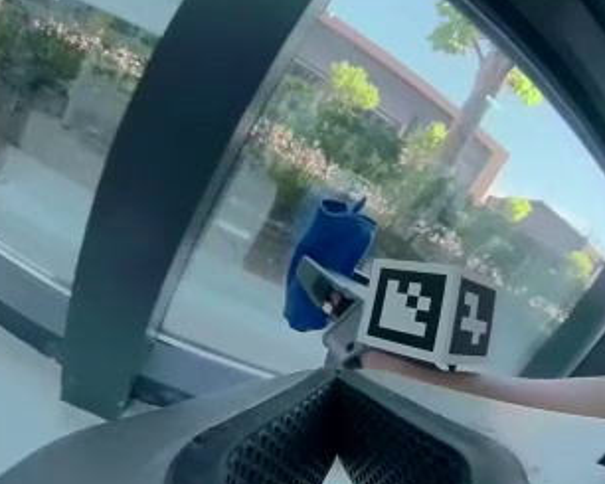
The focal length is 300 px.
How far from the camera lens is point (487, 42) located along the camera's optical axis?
29.4cm

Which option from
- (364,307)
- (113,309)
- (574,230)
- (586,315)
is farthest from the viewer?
(586,315)

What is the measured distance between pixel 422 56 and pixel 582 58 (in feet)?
0.642

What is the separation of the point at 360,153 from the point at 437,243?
0.626ft

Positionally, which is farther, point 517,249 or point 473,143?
point 517,249

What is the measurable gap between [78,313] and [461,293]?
0.327m

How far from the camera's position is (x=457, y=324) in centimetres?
17.1

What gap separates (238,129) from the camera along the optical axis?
20.8 cm

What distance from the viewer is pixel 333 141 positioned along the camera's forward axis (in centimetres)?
34.3

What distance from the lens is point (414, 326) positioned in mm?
181

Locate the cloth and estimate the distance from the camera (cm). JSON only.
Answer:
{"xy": [327, 261], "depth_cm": 31.4}

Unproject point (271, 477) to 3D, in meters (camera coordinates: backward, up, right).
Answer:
(-0.073, -0.066, -0.010)

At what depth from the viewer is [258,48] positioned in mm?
180

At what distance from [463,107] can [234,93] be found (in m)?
0.307

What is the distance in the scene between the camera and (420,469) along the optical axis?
66 millimetres

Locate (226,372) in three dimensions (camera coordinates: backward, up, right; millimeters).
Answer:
(-410, -187, -110)

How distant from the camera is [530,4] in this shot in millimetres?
207
